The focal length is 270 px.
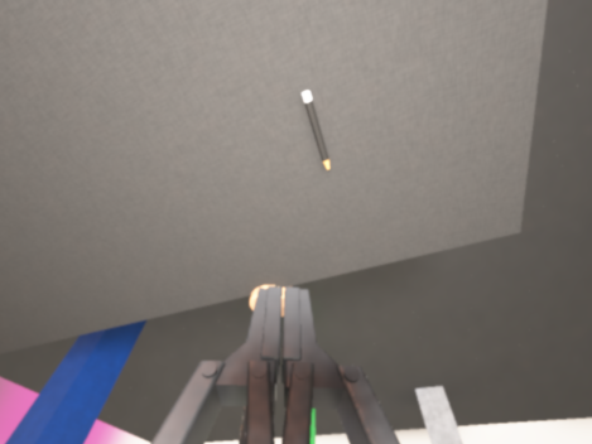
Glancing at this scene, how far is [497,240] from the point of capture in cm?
162.3

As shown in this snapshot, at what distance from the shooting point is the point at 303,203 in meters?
0.45

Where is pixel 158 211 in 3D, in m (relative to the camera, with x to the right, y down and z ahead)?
(-0.236, -0.018, 0.461)

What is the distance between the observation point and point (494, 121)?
0.36 meters

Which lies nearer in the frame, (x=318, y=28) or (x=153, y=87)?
(x=318, y=28)

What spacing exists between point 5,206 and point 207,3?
0.49 m

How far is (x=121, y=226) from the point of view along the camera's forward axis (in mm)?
483

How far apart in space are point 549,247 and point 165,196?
2084 mm

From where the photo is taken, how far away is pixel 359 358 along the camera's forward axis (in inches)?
99.17

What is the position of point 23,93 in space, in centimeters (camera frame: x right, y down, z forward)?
(-35.8, -16.8, 35.0)

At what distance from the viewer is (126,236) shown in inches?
19.58

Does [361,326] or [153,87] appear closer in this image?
[153,87]

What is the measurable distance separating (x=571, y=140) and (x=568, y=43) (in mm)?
425

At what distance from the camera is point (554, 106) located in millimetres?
1183

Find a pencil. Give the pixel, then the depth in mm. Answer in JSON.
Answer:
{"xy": [316, 128], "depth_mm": 361}

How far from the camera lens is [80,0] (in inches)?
11.53

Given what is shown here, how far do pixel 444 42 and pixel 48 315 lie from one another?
0.97 m

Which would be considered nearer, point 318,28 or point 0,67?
point 318,28
